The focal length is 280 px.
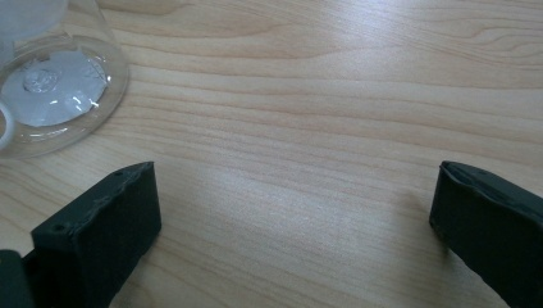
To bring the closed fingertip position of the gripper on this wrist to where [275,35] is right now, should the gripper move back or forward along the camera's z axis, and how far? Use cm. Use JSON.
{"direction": "forward", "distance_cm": 2.3}

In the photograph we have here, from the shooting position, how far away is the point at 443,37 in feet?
0.443

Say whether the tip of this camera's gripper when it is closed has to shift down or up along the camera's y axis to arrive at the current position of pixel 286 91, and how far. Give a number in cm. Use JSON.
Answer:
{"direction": "up", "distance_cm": 3.3}

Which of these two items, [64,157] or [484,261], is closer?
[484,261]

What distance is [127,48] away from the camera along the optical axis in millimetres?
132

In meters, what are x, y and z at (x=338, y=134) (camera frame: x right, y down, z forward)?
(0.027, -0.008, 0.111)

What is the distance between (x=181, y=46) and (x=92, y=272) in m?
0.107

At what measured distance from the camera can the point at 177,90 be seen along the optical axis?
0.121m

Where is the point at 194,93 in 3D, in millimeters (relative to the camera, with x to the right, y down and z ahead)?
(-33, -26, 120)

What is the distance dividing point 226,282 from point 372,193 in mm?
58

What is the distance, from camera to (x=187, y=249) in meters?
0.091

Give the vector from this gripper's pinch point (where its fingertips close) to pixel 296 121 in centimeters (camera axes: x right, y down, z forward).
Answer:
(0.1, -2.0, 0.1)

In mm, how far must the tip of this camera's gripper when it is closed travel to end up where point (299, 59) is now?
53

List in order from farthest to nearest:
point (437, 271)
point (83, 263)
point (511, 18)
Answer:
point (511, 18) → point (437, 271) → point (83, 263)

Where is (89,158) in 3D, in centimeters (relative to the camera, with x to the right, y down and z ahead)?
(-7.0, 0.2, 10.6)

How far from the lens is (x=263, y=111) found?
11.5 cm

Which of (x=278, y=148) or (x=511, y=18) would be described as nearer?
(x=278, y=148)

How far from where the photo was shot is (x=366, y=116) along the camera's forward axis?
114 mm

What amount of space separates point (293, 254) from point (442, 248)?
0.049 metres

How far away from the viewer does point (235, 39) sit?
0.442 ft

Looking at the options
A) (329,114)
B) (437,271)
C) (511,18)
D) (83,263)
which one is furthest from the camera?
(511,18)

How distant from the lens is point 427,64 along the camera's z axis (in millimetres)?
127

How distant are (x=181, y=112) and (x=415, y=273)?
103 millimetres

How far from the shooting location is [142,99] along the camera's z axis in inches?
4.66

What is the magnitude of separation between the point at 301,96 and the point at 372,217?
0.184 ft

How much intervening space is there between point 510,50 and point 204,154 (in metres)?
0.150

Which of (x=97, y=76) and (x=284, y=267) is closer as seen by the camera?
(x=284, y=267)
